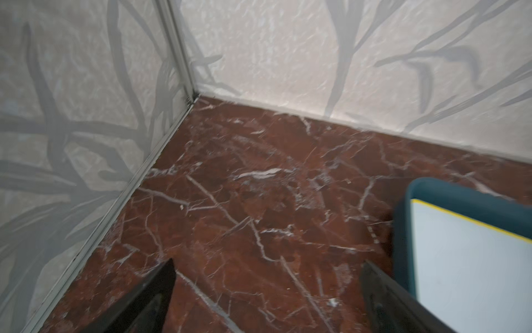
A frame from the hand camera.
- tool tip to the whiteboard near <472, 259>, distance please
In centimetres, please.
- 41 centimetres
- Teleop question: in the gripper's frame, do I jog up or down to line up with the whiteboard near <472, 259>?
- down
